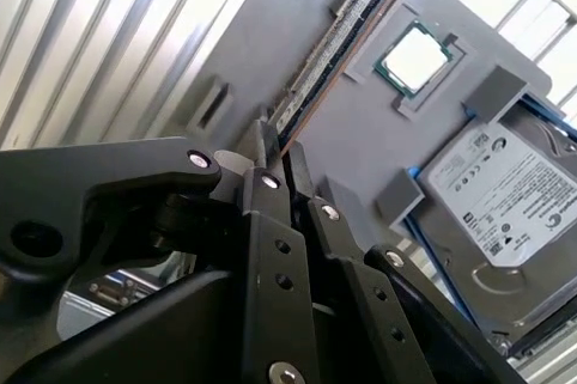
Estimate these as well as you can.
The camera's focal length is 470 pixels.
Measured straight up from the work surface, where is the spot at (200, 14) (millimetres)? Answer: 0
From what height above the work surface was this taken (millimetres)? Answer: 308
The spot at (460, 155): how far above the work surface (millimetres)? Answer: 24
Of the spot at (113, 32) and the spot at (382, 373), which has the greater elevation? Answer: spot at (382, 373)
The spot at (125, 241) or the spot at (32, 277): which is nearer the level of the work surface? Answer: spot at (125, 241)
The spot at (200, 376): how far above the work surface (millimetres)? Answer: 262
